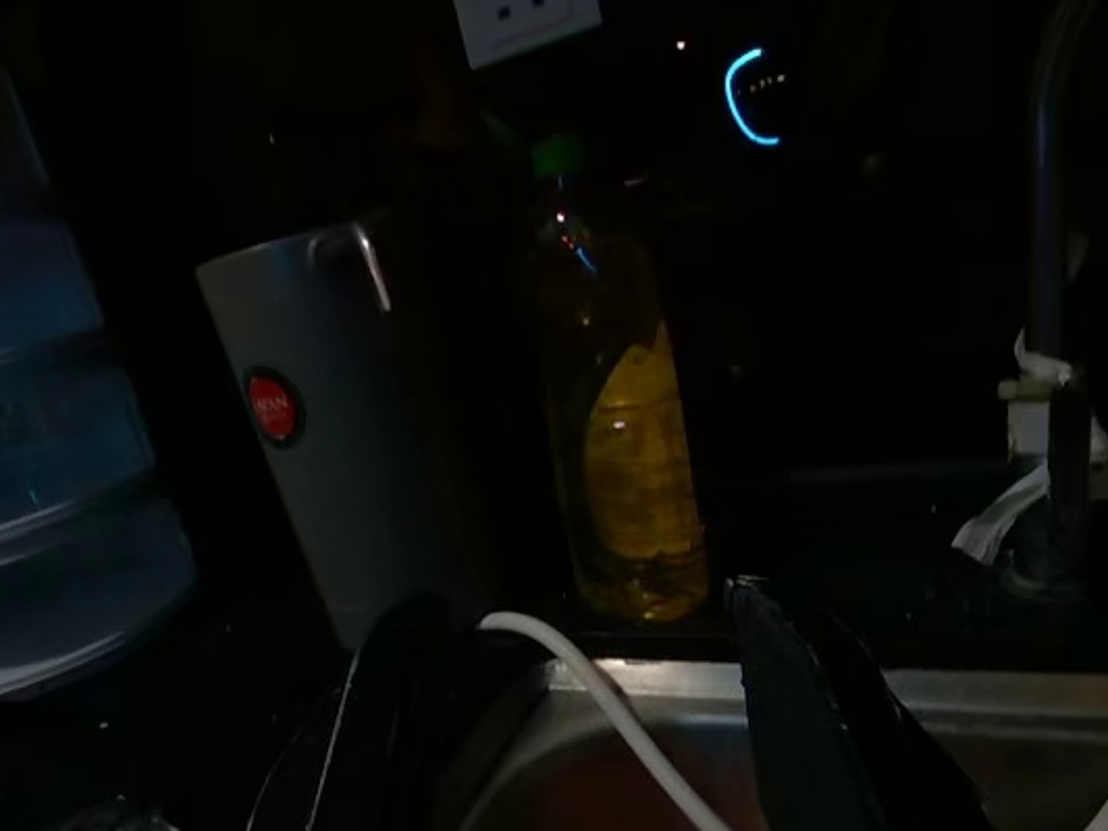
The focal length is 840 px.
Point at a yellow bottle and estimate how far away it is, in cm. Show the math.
Position in the image: (614, 395)
Edge pixels: (567, 137), (648, 620)
Size in the image = sqrt((648 - 567)**2 + (620 - 137)**2) = 490 px
Real size ~ 25.6 cm
Depth = focal length * real size / size in the image = 840 * 25.6 / 490 = 43.9 cm
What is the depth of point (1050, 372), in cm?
35.6
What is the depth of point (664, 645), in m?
0.447
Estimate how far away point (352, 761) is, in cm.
7.2
